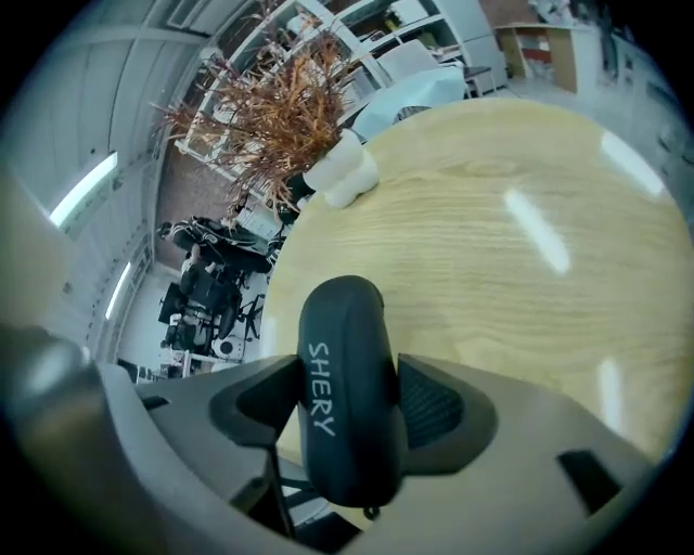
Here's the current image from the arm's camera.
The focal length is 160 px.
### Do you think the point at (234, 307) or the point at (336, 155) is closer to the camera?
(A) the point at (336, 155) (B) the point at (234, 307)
(A)

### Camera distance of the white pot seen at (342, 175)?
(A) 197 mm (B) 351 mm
(A)

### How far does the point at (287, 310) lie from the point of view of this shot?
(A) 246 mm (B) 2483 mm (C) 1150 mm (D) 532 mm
(A)

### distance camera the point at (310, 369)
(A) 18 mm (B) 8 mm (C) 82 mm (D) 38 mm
(C)

